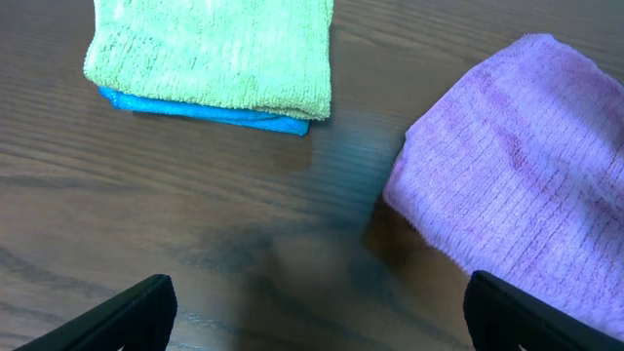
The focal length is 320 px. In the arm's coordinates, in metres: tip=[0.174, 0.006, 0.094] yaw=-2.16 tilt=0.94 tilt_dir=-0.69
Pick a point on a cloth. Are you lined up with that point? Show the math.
Cloth: at (230, 54)
Spot straight below the gripper: (289, 314)
Error right in the image ≈ -0.051 m
Error up in the image ≈ 0.164 m
Image right, in the arm's axes = (cos(yaw), sin(yaw)) = (cos(-2.16), sin(-2.16)) = (-0.556, -0.831)
Image up, in the arm's axes = (-sin(yaw), cos(yaw)) = (0.831, -0.556)
Move = error right * image right + error up * image up = -0.051 * (-0.556, -0.831) + 0.164 * (0.831, -0.556) = (0.165, -0.049) m
New position = tip + move = (0.174, 0.006) + (0.165, -0.049) = (0.339, -0.043) m
Distance to move = sqrt(0.165^2 + (-0.049)^2) = 0.172 m
Lined up (within 0.02 m)? 0.172 >= 0.02, so no
